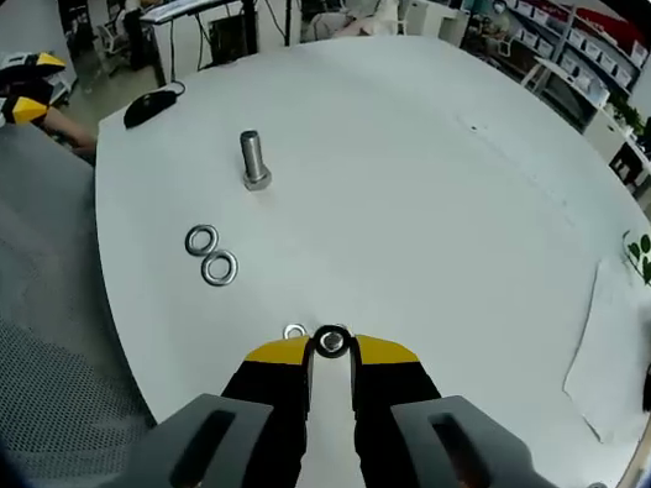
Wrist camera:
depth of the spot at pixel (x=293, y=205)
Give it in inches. 10.6 inches
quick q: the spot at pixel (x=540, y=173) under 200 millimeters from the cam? No
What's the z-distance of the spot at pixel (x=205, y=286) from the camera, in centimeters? 21.9 centimeters
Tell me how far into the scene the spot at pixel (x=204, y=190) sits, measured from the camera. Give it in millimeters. 272 millimeters
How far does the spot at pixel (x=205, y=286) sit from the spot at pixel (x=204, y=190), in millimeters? 117 millimeters
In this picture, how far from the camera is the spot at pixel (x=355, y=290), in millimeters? 227 millimeters
